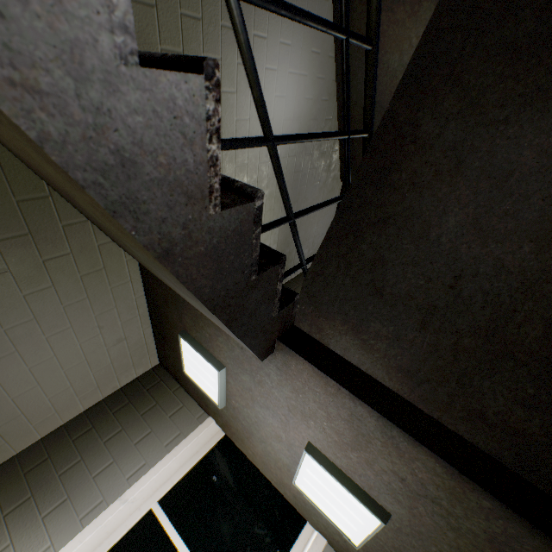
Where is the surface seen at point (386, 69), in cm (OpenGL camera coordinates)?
(114, 212, -284)

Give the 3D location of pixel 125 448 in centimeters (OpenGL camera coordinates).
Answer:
(-129, -149, -237)

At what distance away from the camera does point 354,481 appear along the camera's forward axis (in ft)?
4.91

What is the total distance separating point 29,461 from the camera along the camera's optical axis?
223 cm

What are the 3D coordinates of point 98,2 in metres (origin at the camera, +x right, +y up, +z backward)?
(-0.26, 0.39, -0.40)

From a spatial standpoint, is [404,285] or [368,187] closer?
[404,285]

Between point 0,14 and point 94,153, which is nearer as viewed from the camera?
point 0,14

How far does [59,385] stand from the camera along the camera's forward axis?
2.28 m

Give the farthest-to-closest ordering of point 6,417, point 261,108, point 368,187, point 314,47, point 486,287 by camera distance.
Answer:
point 314,47, point 6,417, point 368,187, point 486,287, point 261,108

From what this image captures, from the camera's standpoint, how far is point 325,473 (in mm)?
1567

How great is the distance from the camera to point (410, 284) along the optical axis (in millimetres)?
1143

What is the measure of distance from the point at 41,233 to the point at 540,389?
2.56 meters

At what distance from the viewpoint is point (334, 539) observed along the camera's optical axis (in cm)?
193

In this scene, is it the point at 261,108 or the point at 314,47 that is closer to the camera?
the point at 261,108

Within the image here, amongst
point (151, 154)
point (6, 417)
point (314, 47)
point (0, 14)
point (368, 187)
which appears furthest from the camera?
point (314, 47)

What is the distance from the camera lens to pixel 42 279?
6.05 ft

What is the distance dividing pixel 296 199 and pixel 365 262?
269 centimetres

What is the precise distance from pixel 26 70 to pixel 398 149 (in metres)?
1.24

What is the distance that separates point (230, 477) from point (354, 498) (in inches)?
55.2

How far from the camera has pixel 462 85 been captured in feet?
3.62

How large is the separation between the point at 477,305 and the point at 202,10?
95.1 inches

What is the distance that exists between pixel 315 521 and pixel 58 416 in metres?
2.29

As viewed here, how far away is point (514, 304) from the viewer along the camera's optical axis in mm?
973
